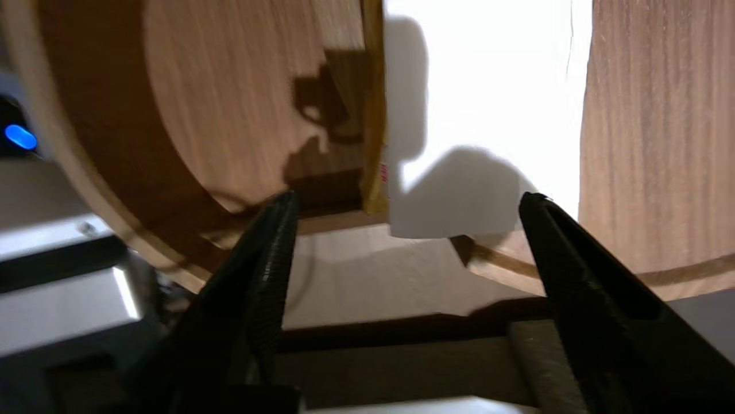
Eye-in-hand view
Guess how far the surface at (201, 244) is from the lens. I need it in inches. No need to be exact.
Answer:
From where the picture was taken, the surface at (201, 244) is about 11 in away.
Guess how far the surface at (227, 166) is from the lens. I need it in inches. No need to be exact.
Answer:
From the viewpoint of this photo, the surface at (227, 166) is 13 in away.
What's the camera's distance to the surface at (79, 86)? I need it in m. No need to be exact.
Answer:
Along the camera's viewing axis, the surface at (79, 86) is 0.26 m out.
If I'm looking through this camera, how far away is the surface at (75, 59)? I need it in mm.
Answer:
Looking through the camera, the surface at (75, 59) is about 254 mm away.
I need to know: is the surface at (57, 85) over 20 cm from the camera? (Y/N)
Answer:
Y
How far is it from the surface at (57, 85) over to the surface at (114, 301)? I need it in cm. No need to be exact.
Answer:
The real-world distance between the surface at (57, 85) and the surface at (114, 301) is approximately 21 cm.
